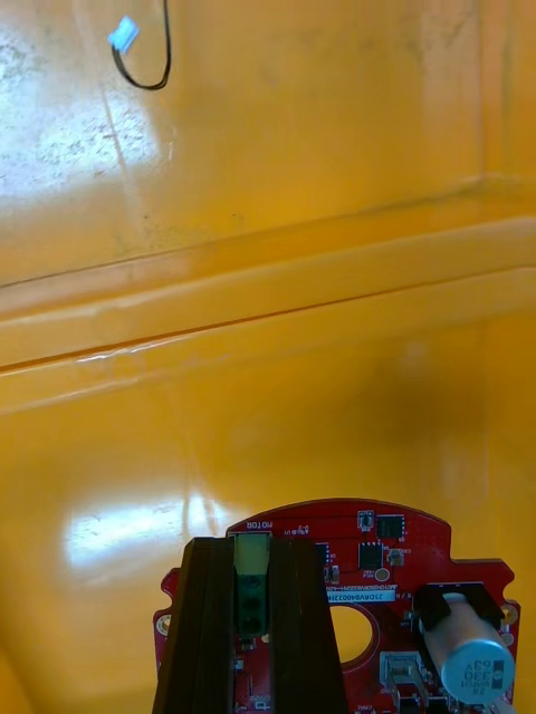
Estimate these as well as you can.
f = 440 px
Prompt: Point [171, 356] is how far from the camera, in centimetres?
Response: Estimated at 14.0 cm.

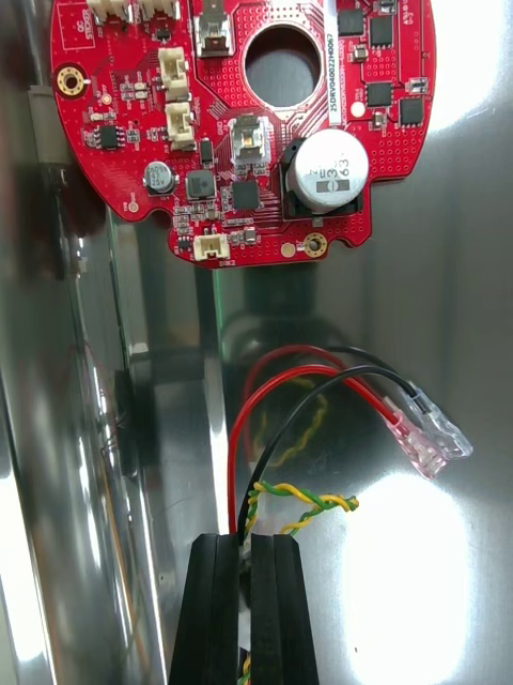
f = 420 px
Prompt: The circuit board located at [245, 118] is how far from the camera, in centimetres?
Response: Estimated at 9.8 cm.

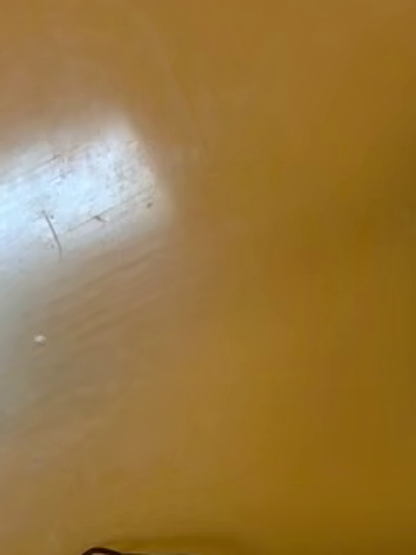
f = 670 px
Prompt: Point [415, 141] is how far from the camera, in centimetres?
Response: Estimated at 9.4 cm.

